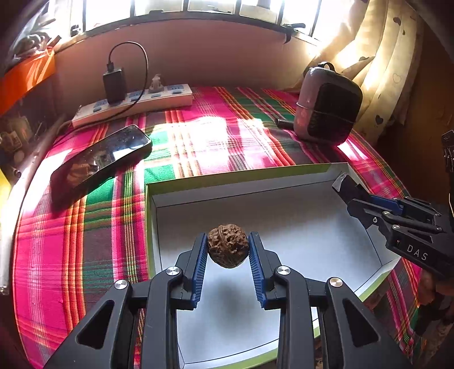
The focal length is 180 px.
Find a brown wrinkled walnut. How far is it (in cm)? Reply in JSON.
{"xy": [227, 241], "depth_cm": 10.7}
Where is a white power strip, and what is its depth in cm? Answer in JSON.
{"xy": [178, 95], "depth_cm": 28.2}
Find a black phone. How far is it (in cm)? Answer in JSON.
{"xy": [96, 164], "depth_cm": 17.3}
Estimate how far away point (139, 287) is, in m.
0.065
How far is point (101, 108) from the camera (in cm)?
24.3
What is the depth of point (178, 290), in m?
0.066
